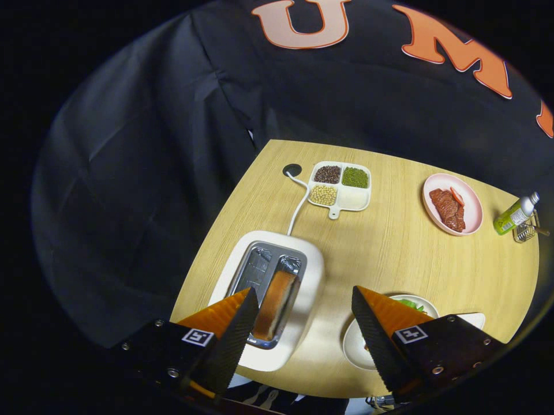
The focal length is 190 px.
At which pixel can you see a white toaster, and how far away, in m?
[308, 287], 0.200 m

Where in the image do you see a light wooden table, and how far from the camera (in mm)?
[392, 253], 340 mm

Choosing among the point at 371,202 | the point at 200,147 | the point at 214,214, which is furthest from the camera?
the point at 214,214

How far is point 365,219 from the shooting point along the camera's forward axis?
40.5 centimetres

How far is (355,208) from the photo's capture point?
416mm

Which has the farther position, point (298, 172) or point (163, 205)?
point (163, 205)

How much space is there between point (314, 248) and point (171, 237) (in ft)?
2.246

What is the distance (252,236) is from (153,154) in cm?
59.4

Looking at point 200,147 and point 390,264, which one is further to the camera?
point 200,147

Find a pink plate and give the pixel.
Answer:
(469, 202)

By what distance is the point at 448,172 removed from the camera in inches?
16.93

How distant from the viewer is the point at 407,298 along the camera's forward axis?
0.258 m

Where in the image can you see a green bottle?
(513,214)

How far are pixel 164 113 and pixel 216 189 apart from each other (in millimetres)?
487

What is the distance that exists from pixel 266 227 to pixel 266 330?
0.324 metres

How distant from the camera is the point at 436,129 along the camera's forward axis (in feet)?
1.295

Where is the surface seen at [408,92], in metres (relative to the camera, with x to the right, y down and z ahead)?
(0.369, -0.409, 0.355)

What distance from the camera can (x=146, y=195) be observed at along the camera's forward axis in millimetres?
575

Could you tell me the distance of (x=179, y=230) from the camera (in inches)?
29.13

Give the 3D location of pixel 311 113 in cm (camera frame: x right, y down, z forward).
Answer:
(12.3, -43.6, 66.9)

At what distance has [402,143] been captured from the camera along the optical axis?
1.740 feet

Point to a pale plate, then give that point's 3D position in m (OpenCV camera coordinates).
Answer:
[354, 346], at (0.130, 0.293, 0.233)

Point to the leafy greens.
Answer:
(410, 304)
